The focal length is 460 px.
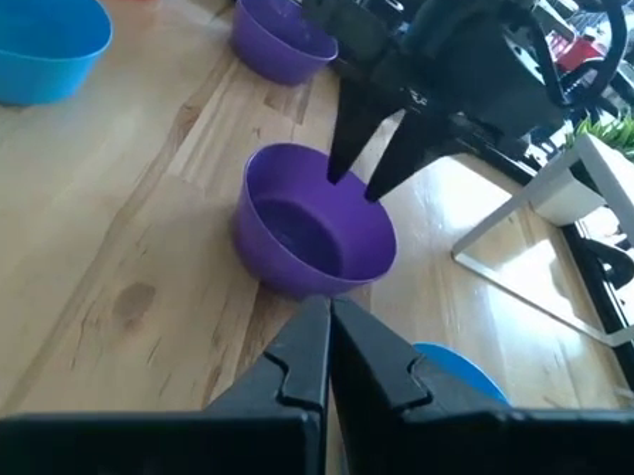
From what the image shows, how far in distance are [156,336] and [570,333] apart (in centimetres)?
42.8

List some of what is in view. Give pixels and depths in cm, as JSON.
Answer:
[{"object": "purple bowl", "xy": [315, 237], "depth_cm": 35.1}]

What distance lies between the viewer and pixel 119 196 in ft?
0.915

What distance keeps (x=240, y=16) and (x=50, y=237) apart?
315 mm

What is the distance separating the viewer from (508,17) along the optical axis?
0.808ft

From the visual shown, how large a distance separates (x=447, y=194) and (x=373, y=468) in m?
0.489

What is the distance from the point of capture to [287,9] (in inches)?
20.55

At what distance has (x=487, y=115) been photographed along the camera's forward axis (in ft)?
0.838

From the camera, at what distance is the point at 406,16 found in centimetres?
54.9

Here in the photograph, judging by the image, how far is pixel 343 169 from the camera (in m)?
0.312

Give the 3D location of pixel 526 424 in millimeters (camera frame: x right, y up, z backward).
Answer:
(16, -14, -36)

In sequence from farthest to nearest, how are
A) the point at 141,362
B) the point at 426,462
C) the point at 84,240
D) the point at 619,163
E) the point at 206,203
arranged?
1. the point at 619,163
2. the point at 206,203
3. the point at 84,240
4. the point at 141,362
5. the point at 426,462

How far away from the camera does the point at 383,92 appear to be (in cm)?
27.0

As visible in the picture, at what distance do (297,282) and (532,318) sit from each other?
29.0cm

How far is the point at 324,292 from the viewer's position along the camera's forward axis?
295 mm

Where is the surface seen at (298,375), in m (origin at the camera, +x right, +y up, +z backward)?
(-0.003, -0.020, -0.067)

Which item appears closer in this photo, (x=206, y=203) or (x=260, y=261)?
(x=260, y=261)

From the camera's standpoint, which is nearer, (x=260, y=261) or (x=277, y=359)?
(x=277, y=359)
